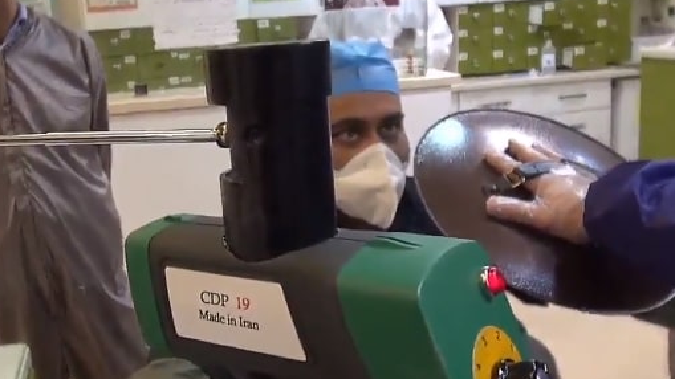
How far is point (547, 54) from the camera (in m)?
4.012
